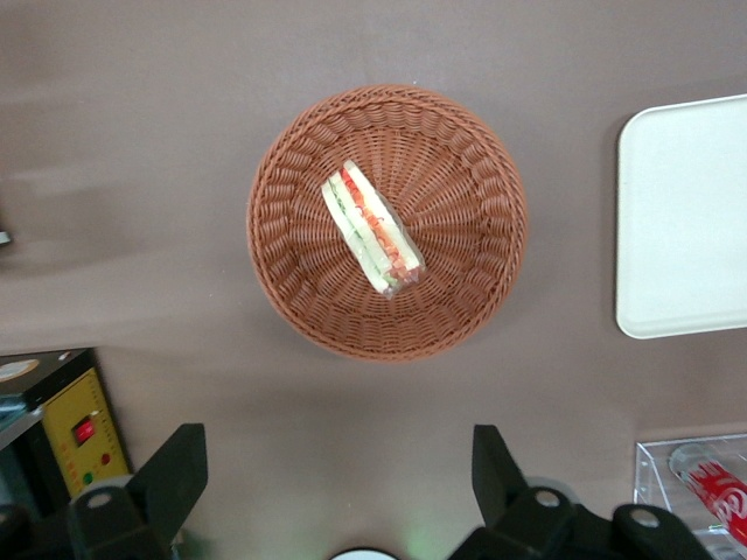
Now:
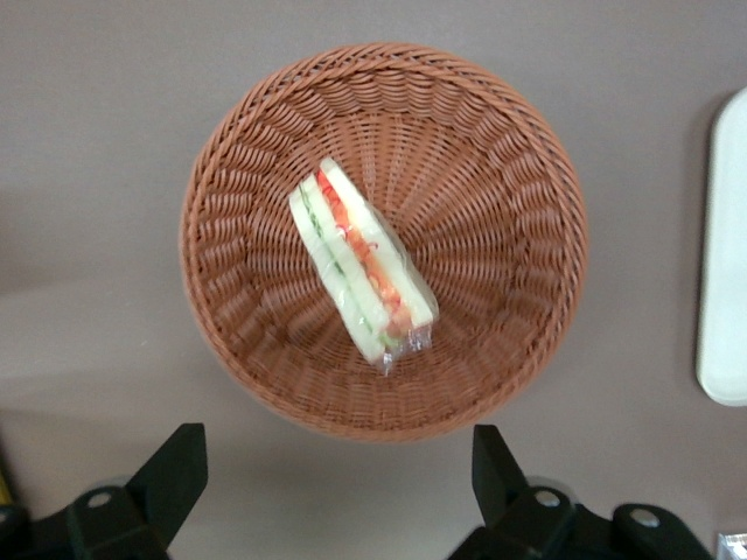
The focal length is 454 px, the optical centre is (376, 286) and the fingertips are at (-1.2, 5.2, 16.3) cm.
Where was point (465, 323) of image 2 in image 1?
[445, 278]
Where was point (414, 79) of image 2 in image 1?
[408, 108]
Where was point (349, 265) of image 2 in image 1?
[364, 232]
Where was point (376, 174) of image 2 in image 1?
[382, 171]
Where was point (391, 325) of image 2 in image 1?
[392, 269]
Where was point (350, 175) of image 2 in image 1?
[364, 172]
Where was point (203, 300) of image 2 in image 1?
[262, 259]
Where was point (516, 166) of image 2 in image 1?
[479, 166]
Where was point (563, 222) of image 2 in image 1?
[510, 204]
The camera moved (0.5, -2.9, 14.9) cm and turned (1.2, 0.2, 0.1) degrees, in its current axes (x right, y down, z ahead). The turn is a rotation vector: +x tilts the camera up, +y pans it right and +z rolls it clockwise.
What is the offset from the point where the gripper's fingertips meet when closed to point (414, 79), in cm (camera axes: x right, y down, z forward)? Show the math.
Same point in image 1: (408, 108)
Lens distortion: small
With the camera's turn undone = (408, 108) rotated by (-1.2, -0.2, -0.1) degrees = (406, 119)
Disparity in y = 119 − 79 = 40 px
Pixels from centre = 119 − 286 = -167 px
Depth = (focal length × move down − pixels from centre × move ahead) / disparity = (454 × (-2.9) − (-167) × 14.9) / 40 = (-1316.6 − (-2488.3)) / 40 = 1171.7 / 40 = 29.3 cm
Right of the camera = (x − centre x) × depth / focal length = (414 − 376) × 29.3 / 454 = 2.5 cm
Down from the camera = (y − centre y) × depth / focal length = (79 − 286) × 29.3 / 454 = -13.4 cm
From the fingertips = (right, down, depth) − fingertips = (2.5, -13.4, 29.3) − (-1.2, 5.2, 16.3) = (3.7, -18.6, 13.0) cm
Would the fingertips close on that exact spot? no
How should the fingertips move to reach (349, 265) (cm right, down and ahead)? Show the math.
Same point in image 1: (364, 232)
Lens distortion: small
With the camera's turn undone = (364, 232) rotated by (-1.2, -0.2, -0.1) degrees = (362, 242)
Disparity in y = 242 − 265 = -23 px
Pixels from centre = 242 − 286 = -44 px
Depth = (focal length × move down − pixels from centre × move ahead) / disparity = (454 × (-2.9) − (-44) × 14.9) / (-23) = (-1316.6 − (-655.6)) / (-23) = -661 / (-23) = 28.7 cm
Right of the camera = (x − centre x) × depth / focal length = (349 − 376) × 28.7 / 454 = -1.7 cm
Down from the camera = (y − centre y) × depth / focal length = (265 − 286) × 28.7 / 454 = -1.3 cm
From the fingertips = (right, down, depth) − fingertips = (-1.7, -1.3, 28.7) − (-1.2, 5.2, 16.3) = (-0.5, -6.5, 12.4) cm
Would the fingertips close on that exact spot? no
